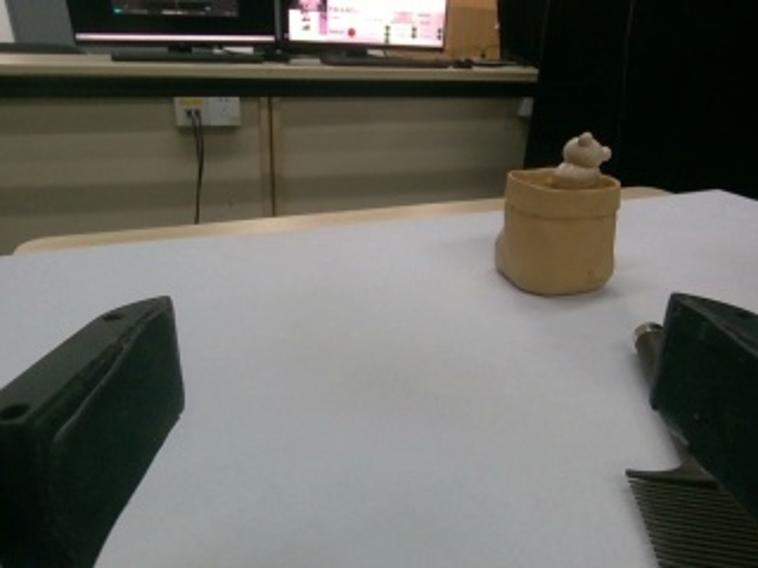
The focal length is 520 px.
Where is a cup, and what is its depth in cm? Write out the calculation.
Position in the image: (557, 228)
Opposite edges: (504, 228), (615, 237)
Size in the image = √((615 - 504)² + (237 - 228)²) = 111 px
True size ≈ 7.6 cm
Distance = focal length · true size / size in the image = 520 · 7.6 / 111 = 35.6 cm
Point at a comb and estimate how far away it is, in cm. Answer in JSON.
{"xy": [692, 510], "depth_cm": 19.8}
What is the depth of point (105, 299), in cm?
33.8
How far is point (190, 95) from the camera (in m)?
1.300
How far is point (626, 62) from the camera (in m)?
1.333
